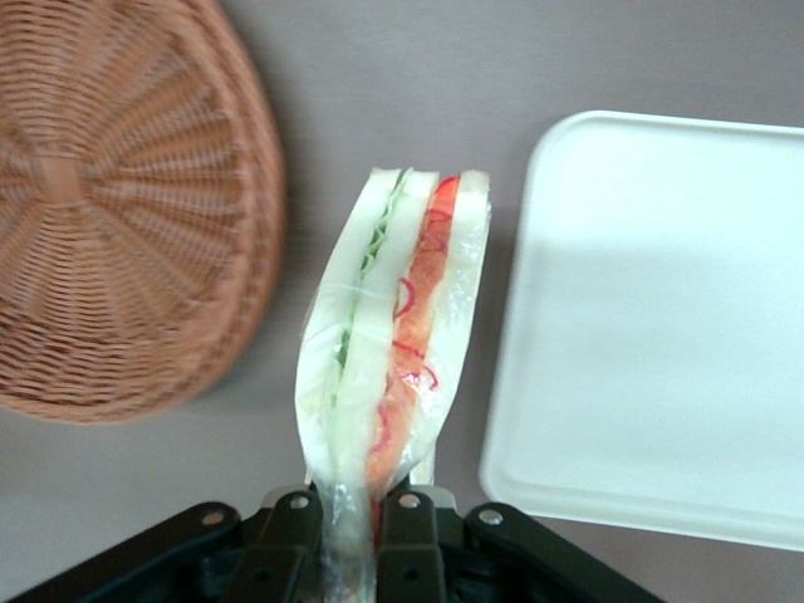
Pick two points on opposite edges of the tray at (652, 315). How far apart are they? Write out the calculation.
Real span: about 27.1 cm
Edge pixels: (640, 528), (675, 118)
Span in the image = sqrt((675 - 640)^2 + (528 - 118)^2) = 411 px
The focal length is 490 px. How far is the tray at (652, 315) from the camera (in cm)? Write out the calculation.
Distance from the camera = focal length * real span / span in the image = 490 * 27.1 / 411 = 32.3 cm
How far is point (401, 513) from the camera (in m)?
0.11
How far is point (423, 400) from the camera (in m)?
0.13
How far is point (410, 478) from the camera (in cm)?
13.0
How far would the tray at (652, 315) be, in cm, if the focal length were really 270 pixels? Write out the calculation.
Distance from the camera = focal length * real span / span in the image = 270 * 27.1 / 411 = 17.8 cm
